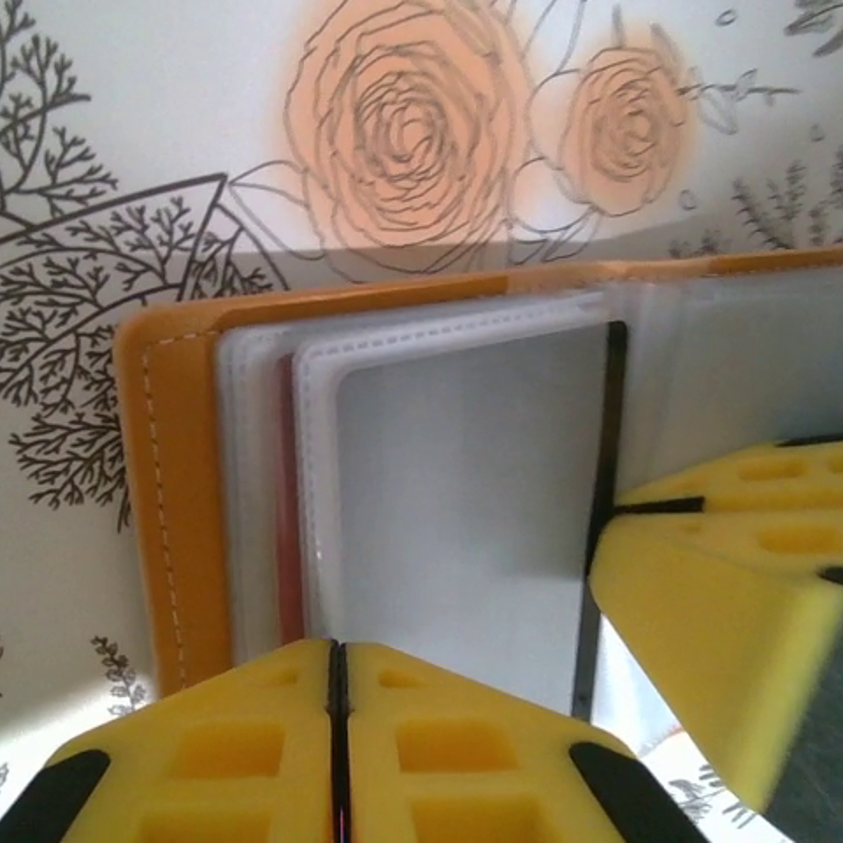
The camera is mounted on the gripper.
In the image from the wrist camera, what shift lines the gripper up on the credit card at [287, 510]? left 0.7cm; up 2.1cm
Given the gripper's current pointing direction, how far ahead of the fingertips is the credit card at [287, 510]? roughly 0.8cm
